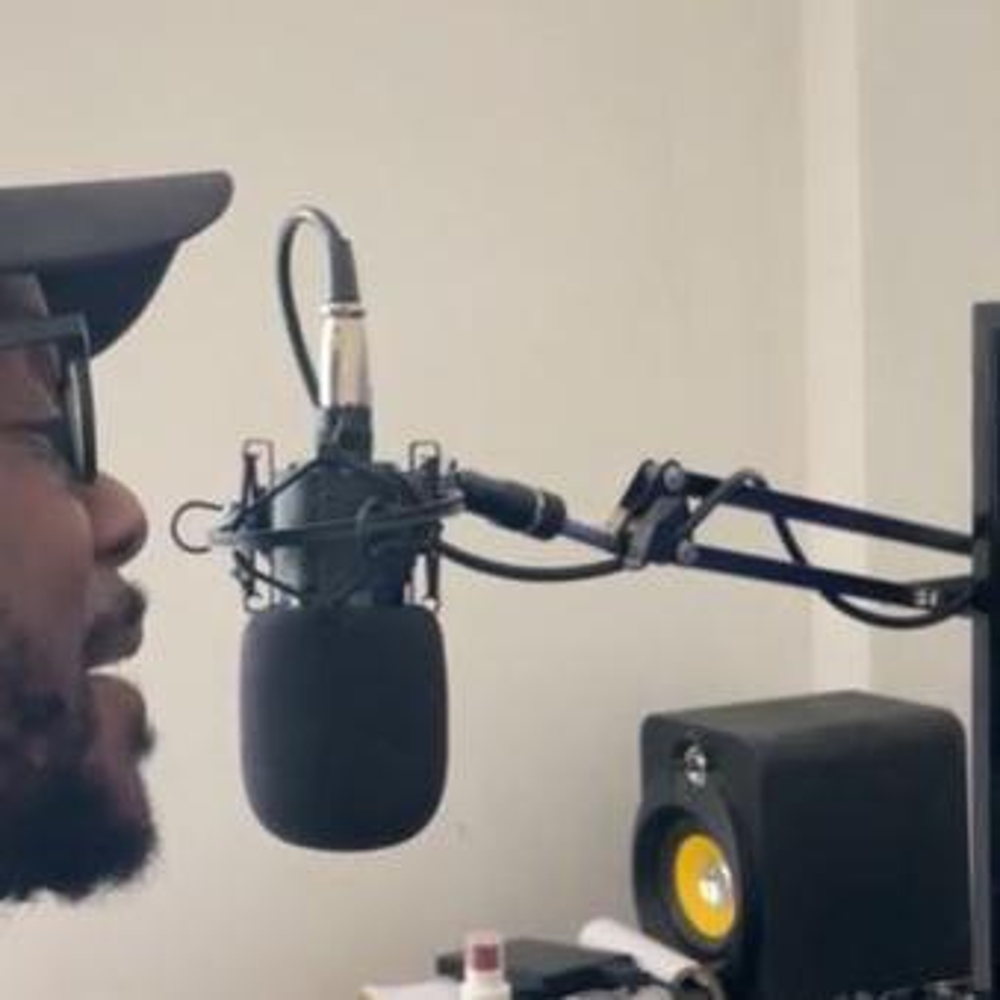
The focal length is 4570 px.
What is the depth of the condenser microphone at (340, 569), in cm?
155.5
